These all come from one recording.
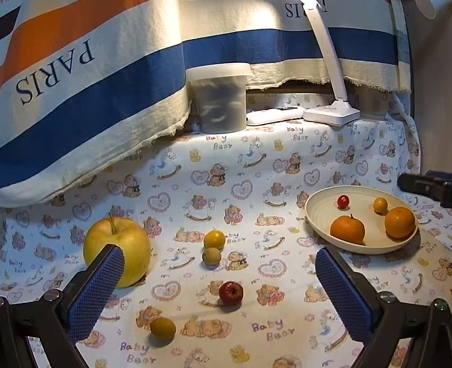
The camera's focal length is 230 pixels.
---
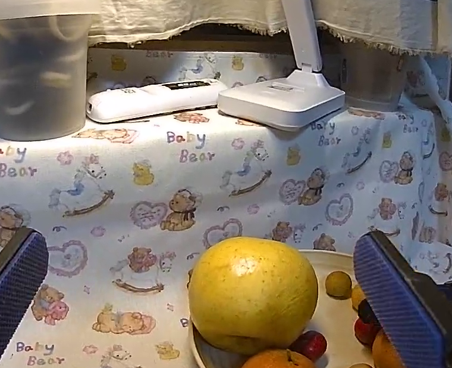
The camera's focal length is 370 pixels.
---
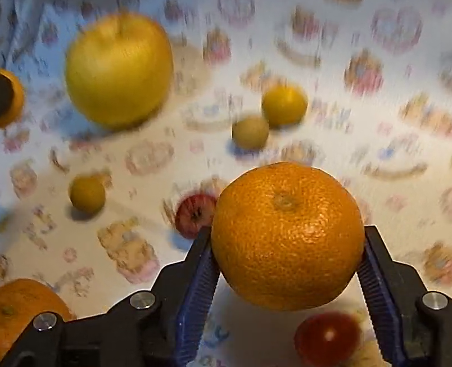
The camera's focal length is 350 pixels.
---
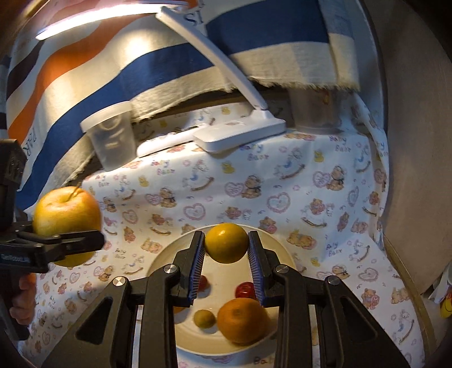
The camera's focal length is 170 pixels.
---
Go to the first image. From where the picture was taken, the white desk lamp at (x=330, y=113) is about 358 millimetres away.
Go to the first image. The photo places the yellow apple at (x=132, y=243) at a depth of 232 millimetres.
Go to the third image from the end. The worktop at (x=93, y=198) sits 246 millimetres from the camera.
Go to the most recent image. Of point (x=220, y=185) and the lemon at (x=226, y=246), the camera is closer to the lemon at (x=226, y=246).
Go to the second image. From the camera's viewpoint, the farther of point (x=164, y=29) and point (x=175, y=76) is point (x=175, y=76).
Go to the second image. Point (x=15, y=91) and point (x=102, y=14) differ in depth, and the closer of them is point (x=15, y=91).
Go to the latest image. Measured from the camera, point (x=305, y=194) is 237 millimetres away.
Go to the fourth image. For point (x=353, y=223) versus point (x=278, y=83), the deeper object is point (x=353, y=223).
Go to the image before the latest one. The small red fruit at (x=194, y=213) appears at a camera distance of 169 millimetres.
